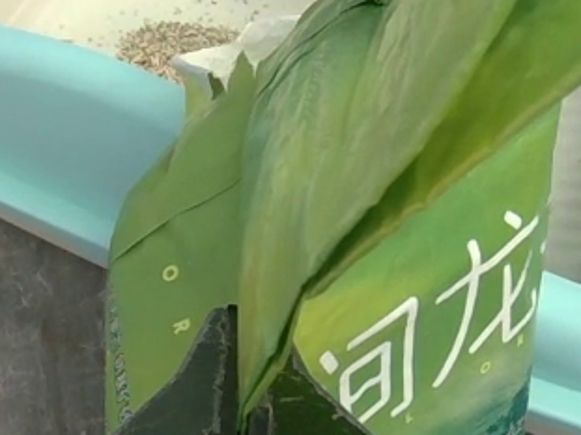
Q1. Distance of the spot at (277, 325) from the lens?
A. 2.6cm
B. 5.4cm
C. 11.2cm
D. 23.2cm
A1. C.

Q2. Who's closer to the camera, the spot at (240, 2) or the spot at (122, 157)?
A. the spot at (240, 2)
B. the spot at (122, 157)
A2. B.

Q3. The spot at (552, 355) is how far from the spot at (240, 2)?
A. 32.8cm
B. 17.8cm
A3. A.

Q4. Tell me the distance from the viewpoint to the spot at (552, 355).
A. 14.1cm
B. 28.5cm
A4. B.

Q5. The spot at (111, 17) is how far from the camera?
A. 15.1cm
B. 51.6cm
C. 95.4cm
D. 27.9cm
A5. B.

Q6. Is the spot at (53, 219) less than 83cm away from where the picture was taken?
A. No
B. Yes
A6. B.

